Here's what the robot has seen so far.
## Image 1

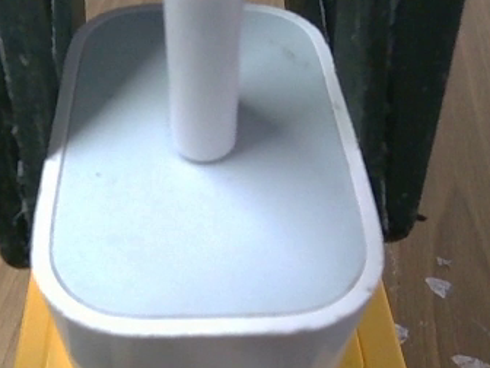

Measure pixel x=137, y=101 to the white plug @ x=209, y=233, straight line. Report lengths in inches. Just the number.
0.7
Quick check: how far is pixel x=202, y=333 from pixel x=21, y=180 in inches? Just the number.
0.9
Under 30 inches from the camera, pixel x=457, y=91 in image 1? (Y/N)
Y.
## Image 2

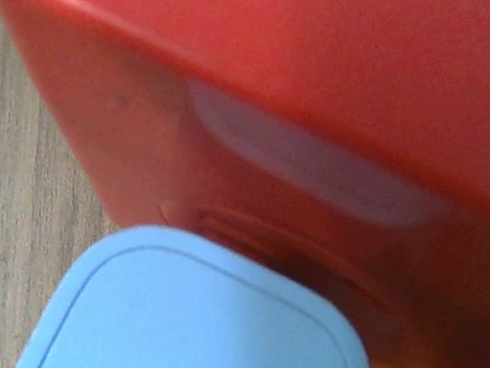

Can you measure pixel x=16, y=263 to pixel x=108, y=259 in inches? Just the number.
2.8
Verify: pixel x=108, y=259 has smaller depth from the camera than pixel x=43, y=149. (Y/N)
Y.
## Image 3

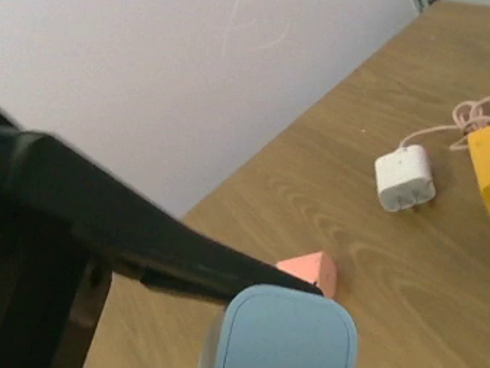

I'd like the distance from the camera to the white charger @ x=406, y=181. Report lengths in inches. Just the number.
18.2
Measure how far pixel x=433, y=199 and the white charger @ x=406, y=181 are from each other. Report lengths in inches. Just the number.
1.2
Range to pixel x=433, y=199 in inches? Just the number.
18.5
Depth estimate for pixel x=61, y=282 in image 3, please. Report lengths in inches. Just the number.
6.3
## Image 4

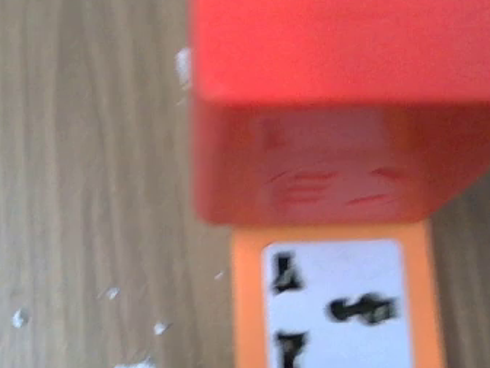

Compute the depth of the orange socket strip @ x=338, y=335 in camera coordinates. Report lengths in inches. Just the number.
5.2
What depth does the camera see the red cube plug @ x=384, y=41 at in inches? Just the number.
3.5
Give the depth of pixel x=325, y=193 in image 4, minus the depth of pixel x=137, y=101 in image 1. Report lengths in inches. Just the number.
2.6
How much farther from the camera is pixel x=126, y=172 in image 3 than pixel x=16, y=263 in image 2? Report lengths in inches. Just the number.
21.8
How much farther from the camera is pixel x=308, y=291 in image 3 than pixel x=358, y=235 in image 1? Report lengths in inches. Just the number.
3.2
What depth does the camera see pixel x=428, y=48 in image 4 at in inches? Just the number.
3.5
